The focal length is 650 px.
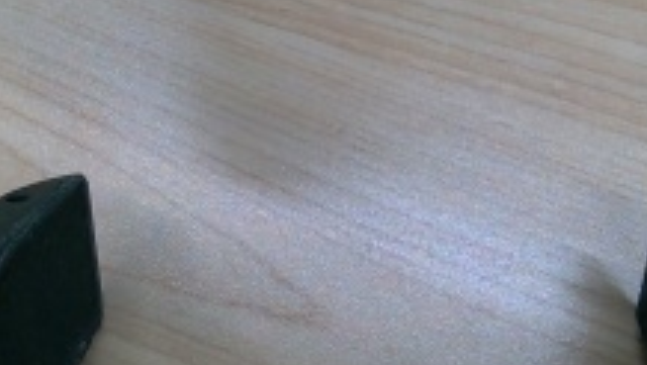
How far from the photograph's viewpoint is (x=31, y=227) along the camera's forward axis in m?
0.071

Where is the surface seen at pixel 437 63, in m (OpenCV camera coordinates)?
(0.021, -0.022, 0.122)

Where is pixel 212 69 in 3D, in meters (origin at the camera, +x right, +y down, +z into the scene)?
(-0.021, -0.021, 0.120)

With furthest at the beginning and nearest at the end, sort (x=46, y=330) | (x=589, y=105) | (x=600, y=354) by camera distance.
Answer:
(x=589, y=105), (x=600, y=354), (x=46, y=330)

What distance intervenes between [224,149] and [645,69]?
0.262 ft

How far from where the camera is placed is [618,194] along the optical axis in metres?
0.110

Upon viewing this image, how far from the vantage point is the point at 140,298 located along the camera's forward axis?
0.100 metres

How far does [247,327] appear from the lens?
0.098m

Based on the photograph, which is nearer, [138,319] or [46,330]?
[46,330]

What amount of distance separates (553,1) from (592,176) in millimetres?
39

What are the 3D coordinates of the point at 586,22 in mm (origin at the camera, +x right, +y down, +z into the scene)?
(51, -31, 127)

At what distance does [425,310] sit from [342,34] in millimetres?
56

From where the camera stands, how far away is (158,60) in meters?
0.121

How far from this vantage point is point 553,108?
4.62 inches

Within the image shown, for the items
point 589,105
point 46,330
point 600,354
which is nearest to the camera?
point 46,330

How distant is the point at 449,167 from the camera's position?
11.2cm

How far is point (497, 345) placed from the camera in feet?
0.320

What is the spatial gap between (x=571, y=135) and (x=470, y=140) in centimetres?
1.8

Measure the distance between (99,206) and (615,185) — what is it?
8.8 centimetres

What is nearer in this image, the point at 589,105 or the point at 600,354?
the point at 600,354

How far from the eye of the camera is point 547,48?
0.406ft

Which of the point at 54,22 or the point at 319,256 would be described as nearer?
the point at 319,256

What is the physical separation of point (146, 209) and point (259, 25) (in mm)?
43
